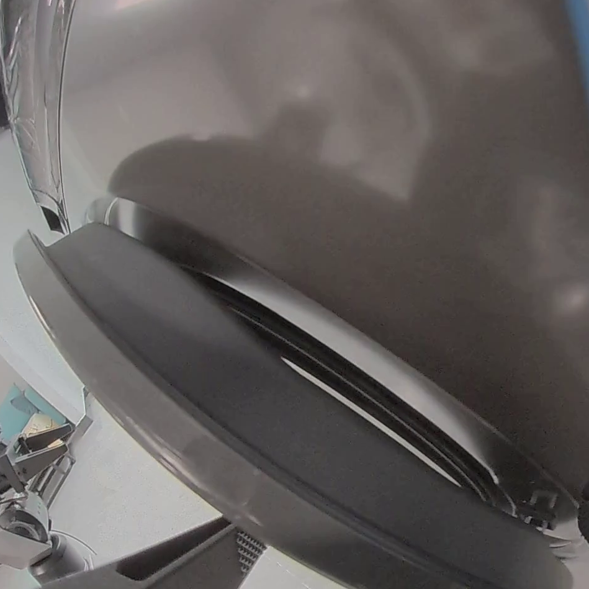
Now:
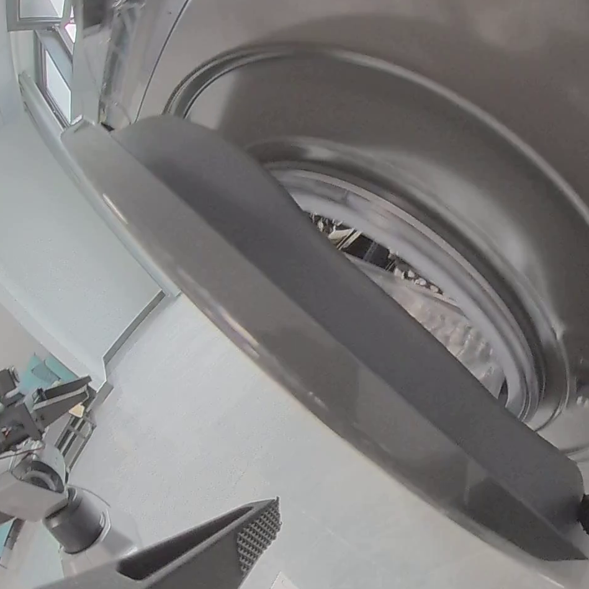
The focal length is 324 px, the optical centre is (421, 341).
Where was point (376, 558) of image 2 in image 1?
out of view
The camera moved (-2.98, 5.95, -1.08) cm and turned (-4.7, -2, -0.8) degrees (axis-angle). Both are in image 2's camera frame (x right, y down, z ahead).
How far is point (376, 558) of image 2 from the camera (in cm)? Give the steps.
Match in image 1: out of view, so can't triangulate
Estimated depth: about 59.0 cm
